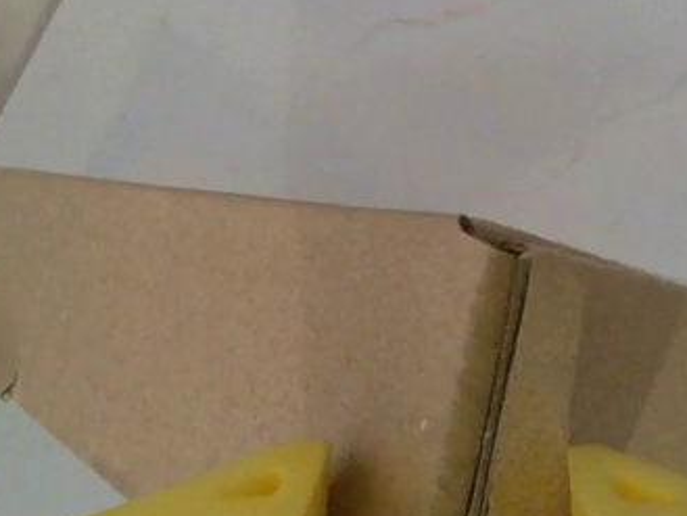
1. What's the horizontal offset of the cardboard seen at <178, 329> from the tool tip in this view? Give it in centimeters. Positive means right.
-4.4
